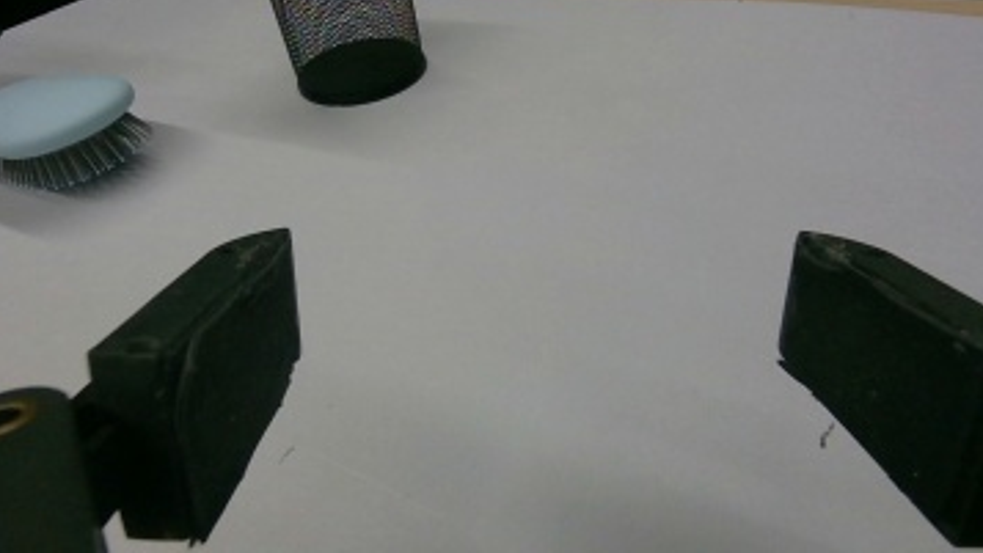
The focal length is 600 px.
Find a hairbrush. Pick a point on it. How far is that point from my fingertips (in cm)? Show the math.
Where the fingertips would meet: at (533, 256), depth ≈ 11.2 cm
Hairbrush: at (50, 130), depth ≈ 28.2 cm
Ahead = object depth - fingertip depth = 28.2 - 11.2 = 17.0 cm
Right of the fingertips ≈ -21.6 cm
Down from the fingertips ≈ -5.0 cm
Straight-line distance = √(ahead² + right² + down²) = √(17.0² + (-21.6)² + (-5.0)²) = 27.9 cm
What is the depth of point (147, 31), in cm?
49.5
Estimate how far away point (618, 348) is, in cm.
20.2
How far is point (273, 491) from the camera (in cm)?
17.7
